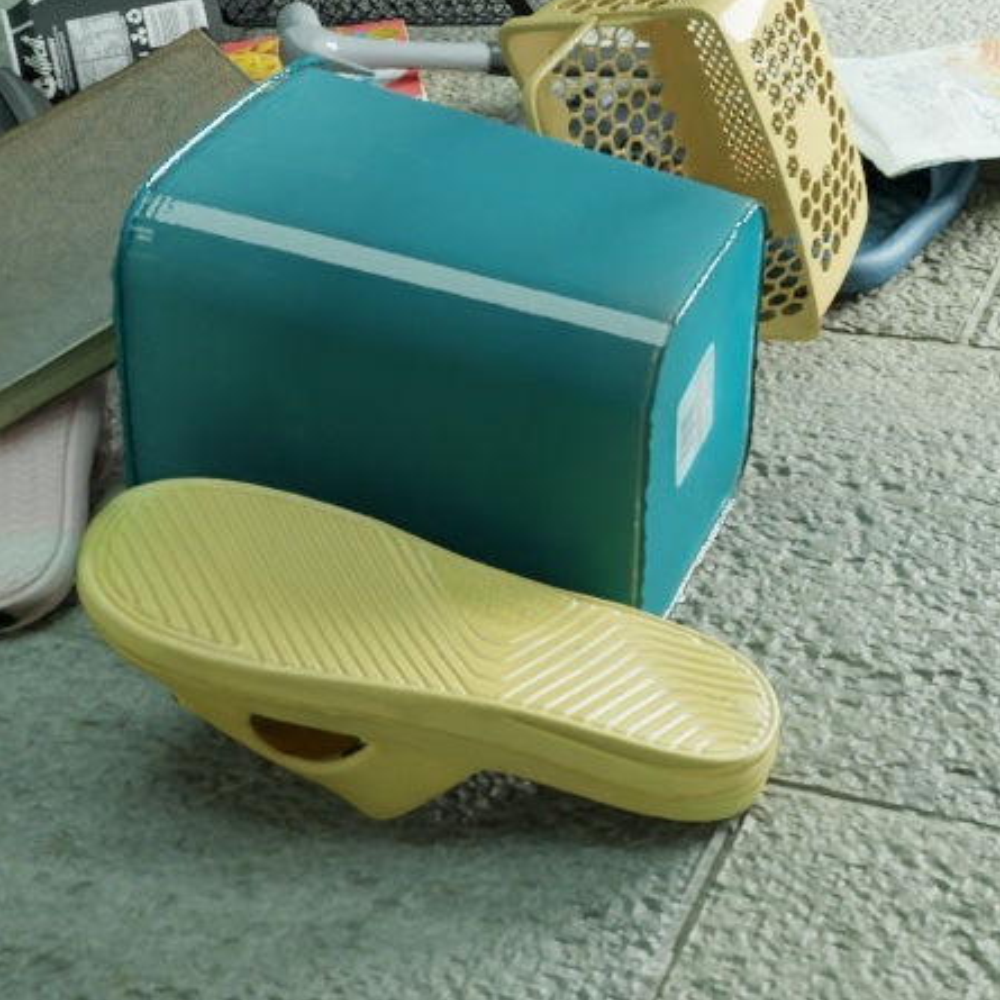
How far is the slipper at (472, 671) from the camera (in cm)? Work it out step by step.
Opposite edges: (77, 560), (761, 795)
Physical size across the line of sight ~ 26.4 cm
Apparent size = sqrt((761 - 77)**2 + (795 - 560)**2) = 723 px
Focal length ~ 2060 px
Distance from the camera = focal length * physical size / apparent size = 2060 * 26.4 / 723 = 75.2 cm
